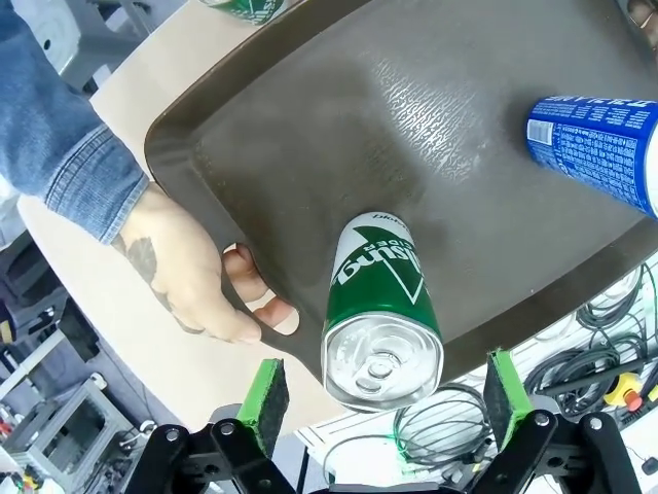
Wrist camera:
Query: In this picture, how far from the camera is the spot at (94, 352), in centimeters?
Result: 175.9
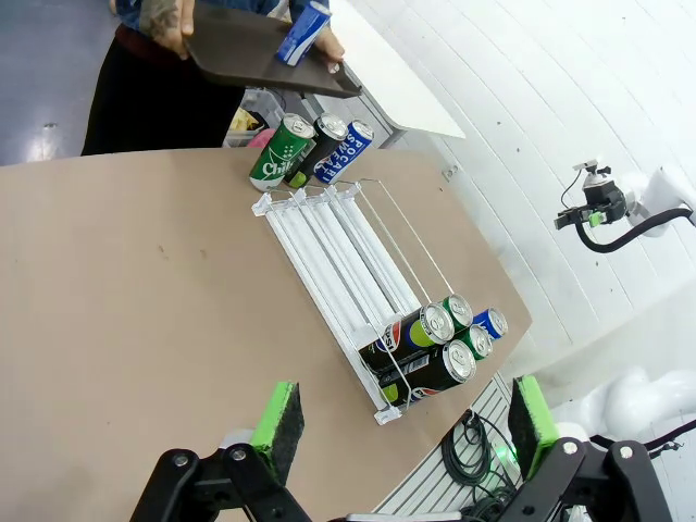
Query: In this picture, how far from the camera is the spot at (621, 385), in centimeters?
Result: 70.5
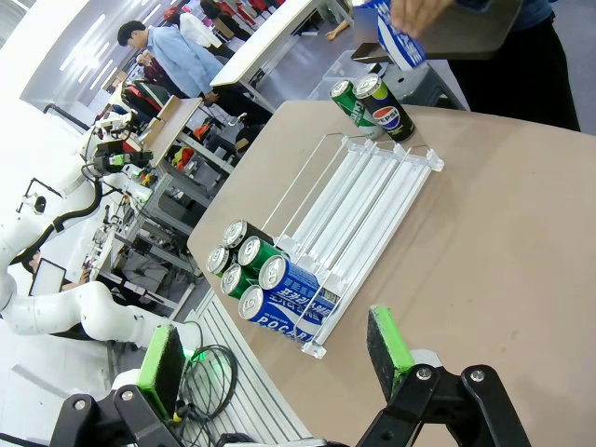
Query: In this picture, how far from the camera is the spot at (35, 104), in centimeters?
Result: 337.1
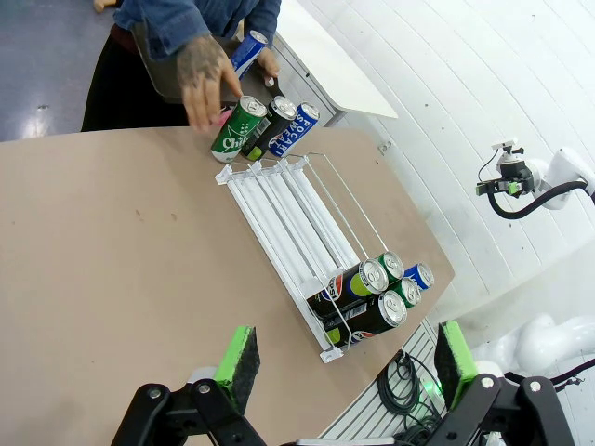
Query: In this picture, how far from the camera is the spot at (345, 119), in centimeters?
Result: 225.0
